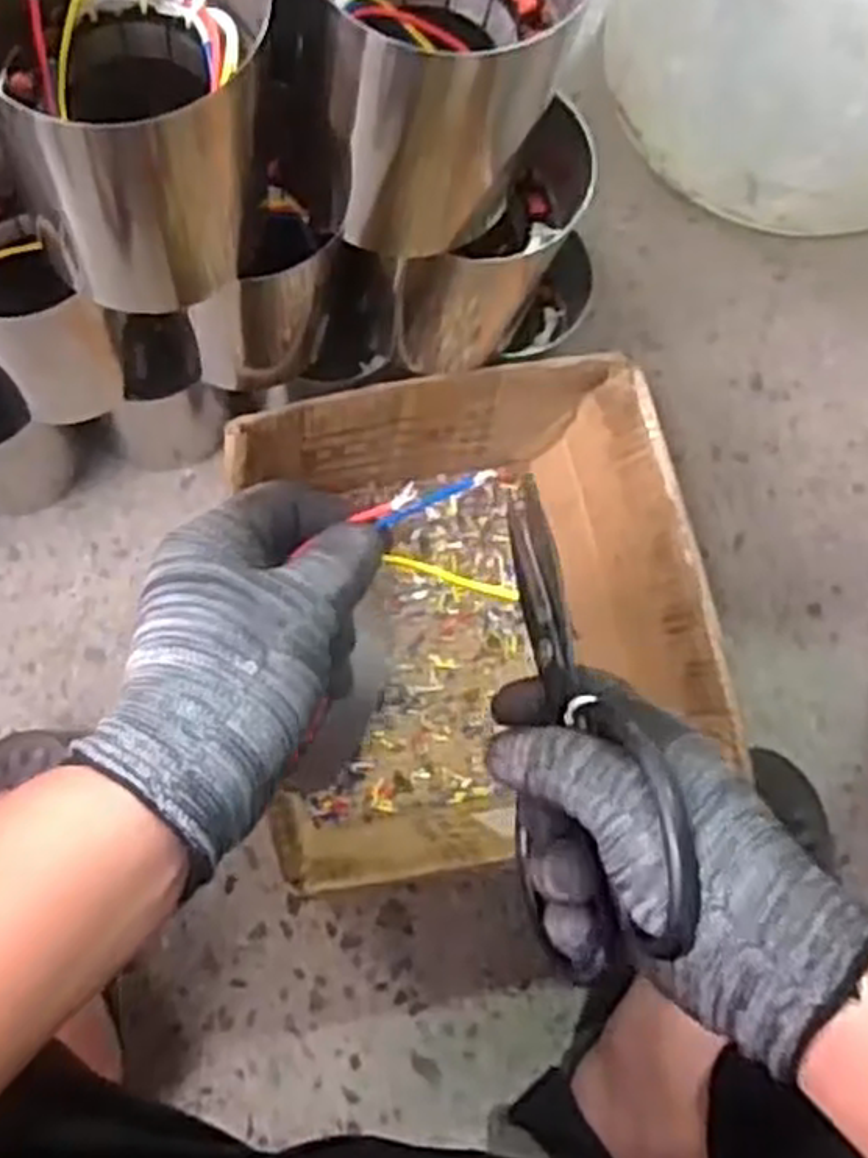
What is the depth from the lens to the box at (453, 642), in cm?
73.9
